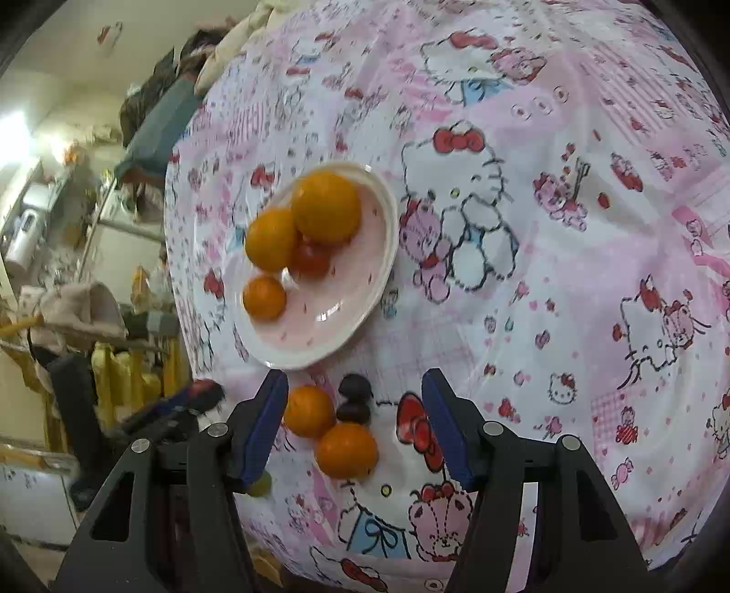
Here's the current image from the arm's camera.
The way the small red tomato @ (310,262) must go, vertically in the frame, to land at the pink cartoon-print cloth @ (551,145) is up.
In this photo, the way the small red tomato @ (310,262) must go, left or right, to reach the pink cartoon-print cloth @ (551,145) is right.
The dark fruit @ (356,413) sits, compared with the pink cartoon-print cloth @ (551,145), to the left in the photo.
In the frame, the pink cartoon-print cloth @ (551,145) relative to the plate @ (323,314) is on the right.
